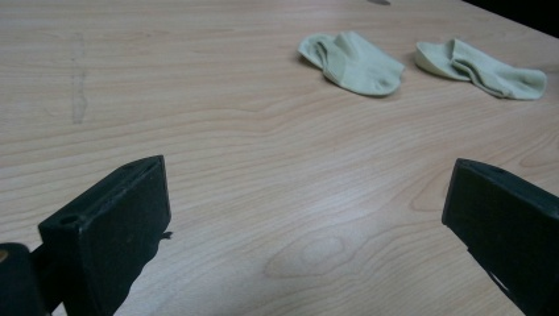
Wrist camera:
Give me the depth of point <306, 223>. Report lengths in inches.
6.1 inches
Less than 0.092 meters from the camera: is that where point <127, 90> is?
no
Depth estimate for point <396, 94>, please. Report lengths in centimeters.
27.3 centimeters
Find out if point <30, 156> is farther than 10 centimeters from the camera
yes
